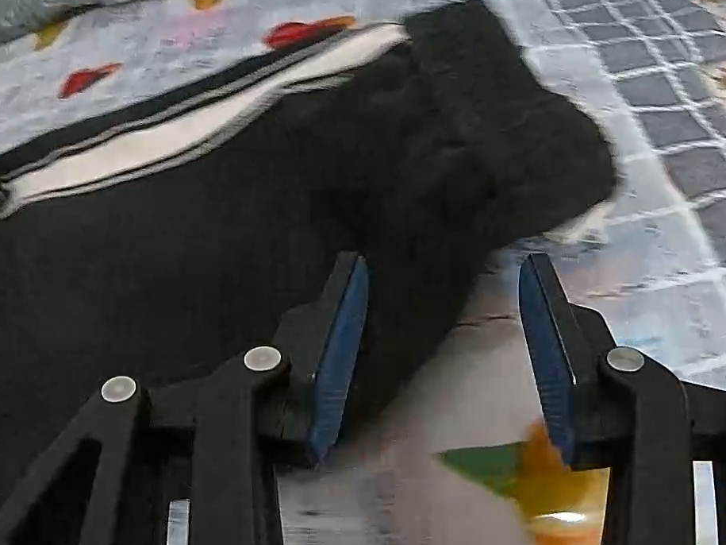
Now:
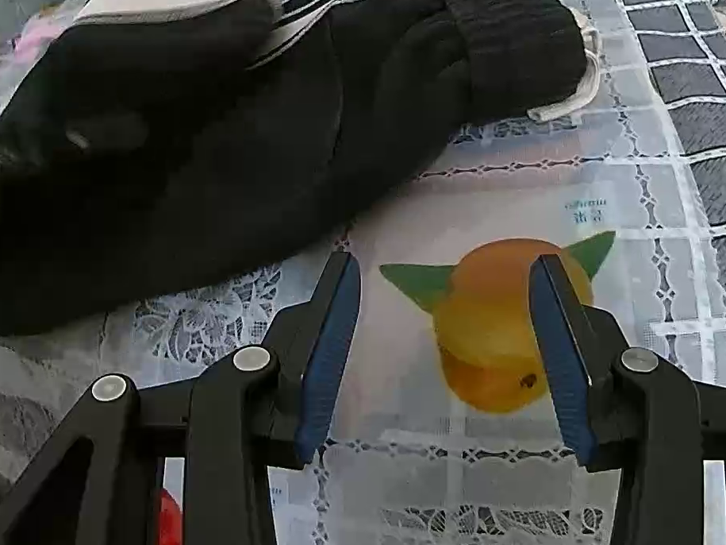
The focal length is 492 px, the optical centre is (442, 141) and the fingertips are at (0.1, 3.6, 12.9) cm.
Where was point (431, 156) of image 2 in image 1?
[458, 305]
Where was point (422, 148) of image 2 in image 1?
[447, 297]
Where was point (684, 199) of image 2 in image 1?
out of view
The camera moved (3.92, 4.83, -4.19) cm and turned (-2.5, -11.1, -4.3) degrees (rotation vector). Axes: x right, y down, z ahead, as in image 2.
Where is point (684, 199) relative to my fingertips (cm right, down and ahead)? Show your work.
Same point in image 1: out of view, so can't triangulate
Estimated depth ≈ 17.9 cm
Right of the camera ≈ 9.7 cm
Down from the camera ≈ 2.3 cm
From the fingertips = (right, down, depth) - fingertips = (9.7, 2.3, 17.9) - (0.1, 3.6, 12.9) = (9.6, -1.3, 5.0) cm
Between the fingers? no
